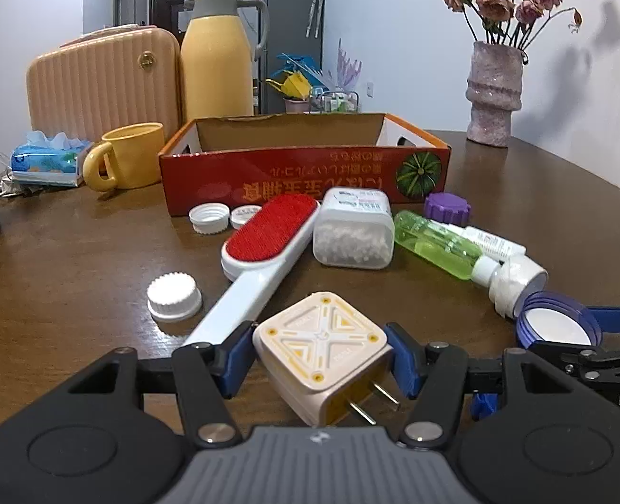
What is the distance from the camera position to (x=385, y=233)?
27.8 centimetres

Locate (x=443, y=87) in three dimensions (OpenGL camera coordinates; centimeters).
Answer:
(52.9, 65.4, -123.0)

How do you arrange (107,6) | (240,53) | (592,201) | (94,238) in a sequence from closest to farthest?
1. (94,238)
2. (592,201)
3. (240,53)
4. (107,6)

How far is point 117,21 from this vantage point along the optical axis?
280.3cm

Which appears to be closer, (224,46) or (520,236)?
(520,236)

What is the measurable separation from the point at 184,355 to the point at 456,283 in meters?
0.237

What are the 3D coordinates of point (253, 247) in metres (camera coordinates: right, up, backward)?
(-0.043, 0.003, -0.267)

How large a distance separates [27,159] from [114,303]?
38.7cm

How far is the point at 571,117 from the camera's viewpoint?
0.649m

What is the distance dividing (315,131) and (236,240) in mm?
355

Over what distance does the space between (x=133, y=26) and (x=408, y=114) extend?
4.337 feet

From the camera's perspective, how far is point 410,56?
1.429 metres

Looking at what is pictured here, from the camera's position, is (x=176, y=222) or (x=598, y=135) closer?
(x=176, y=222)

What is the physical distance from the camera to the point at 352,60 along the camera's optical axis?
214.4 cm

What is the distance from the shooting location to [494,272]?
9.67 inches

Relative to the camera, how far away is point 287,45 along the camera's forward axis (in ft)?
8.960

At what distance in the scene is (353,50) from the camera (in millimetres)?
2102

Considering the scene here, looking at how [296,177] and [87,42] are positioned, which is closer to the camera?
[296,177]

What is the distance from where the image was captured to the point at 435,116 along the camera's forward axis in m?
1.334

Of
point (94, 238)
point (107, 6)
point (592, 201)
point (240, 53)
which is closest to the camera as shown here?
point (94, 238)

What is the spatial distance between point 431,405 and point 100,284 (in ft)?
0.933

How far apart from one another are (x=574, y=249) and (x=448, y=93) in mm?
1100

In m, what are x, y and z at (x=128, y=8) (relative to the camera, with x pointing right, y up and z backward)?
(-2.129, 2.774, -2.966)
